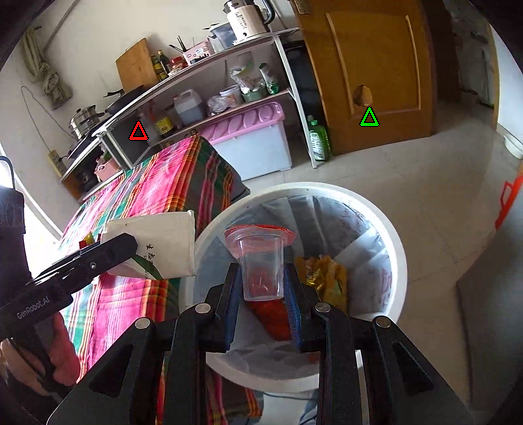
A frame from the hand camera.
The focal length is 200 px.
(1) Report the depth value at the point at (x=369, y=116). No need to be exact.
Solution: Approximately 87 centimeters
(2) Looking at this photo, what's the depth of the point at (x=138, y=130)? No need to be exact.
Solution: Approximately 111 centimeters
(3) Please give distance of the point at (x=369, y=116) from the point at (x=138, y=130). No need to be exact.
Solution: Approximately 145 centimeters
